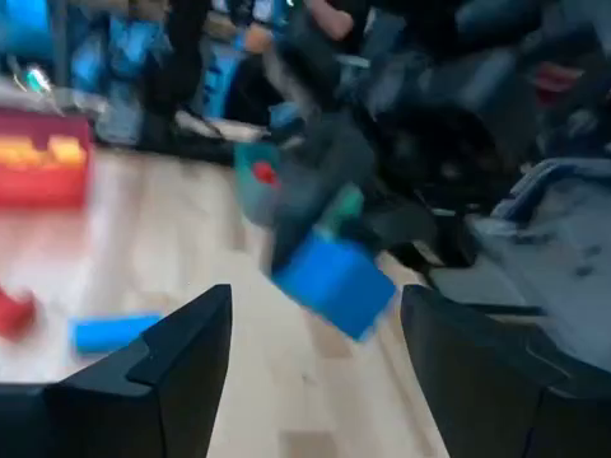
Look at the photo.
Input: Compute the x-y correction (end-effector frame, no approach) needed to point the gripper at the red block at pixel 7,316.
Output: left 22.3 cm, then down 11.7 cm
Input: Give me the depth of the blue block at pixel 331,279.
Output: approximately 17.1 cm
Input: Where along the depth axis is the red block at pixel 7,316, counting from the camera?
Output: approximately 32.4 cm
